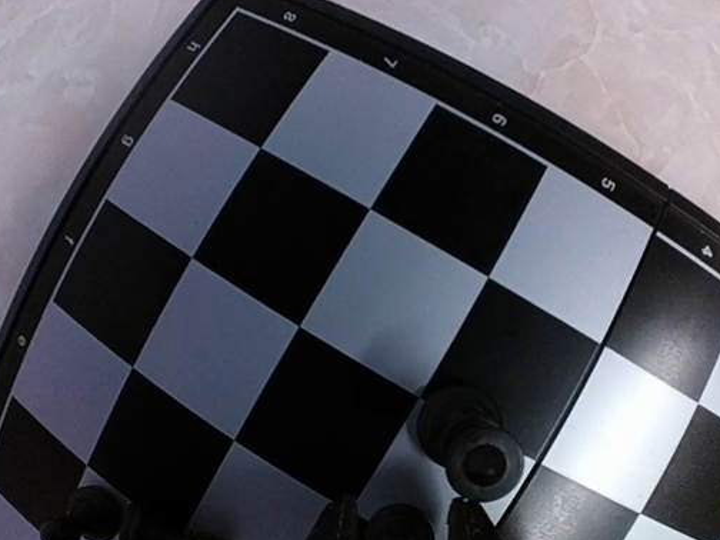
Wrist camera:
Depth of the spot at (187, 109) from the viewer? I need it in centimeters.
About 12.5 centimeters.

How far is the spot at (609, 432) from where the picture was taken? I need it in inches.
4.2 inches.

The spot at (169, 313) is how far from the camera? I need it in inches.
4.6 inches from the camera.

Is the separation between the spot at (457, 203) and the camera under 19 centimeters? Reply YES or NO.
YES.

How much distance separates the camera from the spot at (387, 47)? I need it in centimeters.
Roughly 12.3 centimeters.

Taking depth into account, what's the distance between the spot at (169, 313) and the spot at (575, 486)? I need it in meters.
The distance is about 0.106 meters.

